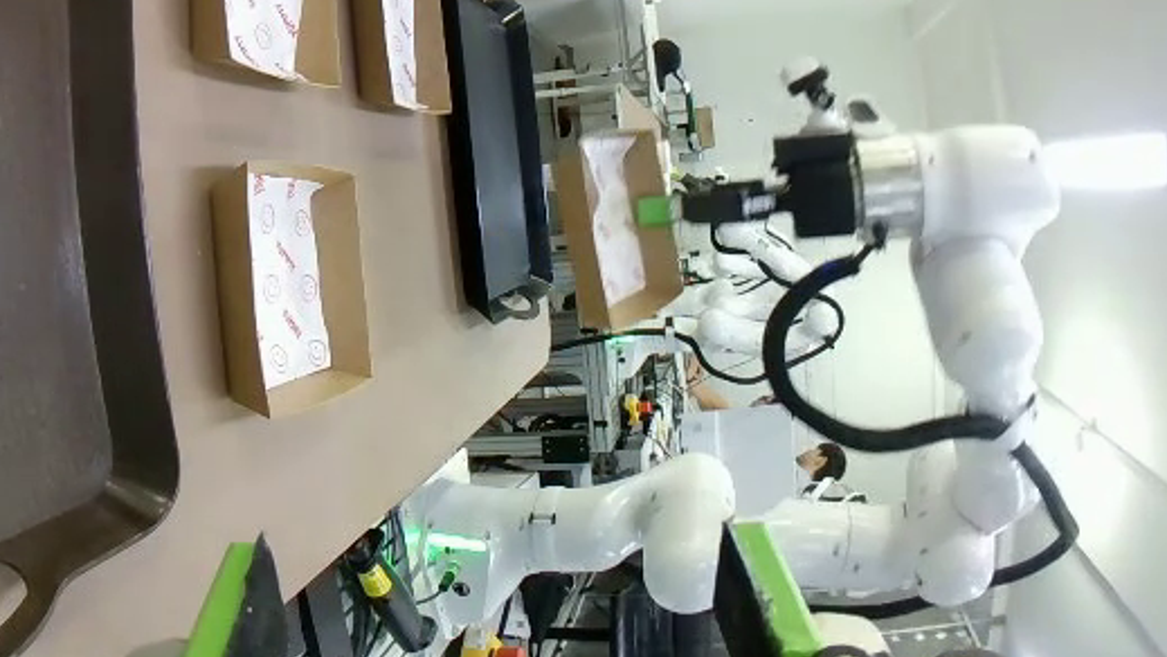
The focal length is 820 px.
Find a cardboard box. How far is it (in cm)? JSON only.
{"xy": [333, 203], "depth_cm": 54.4}
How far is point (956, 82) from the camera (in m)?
4.01
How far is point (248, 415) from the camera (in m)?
0.46
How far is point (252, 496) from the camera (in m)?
0.45
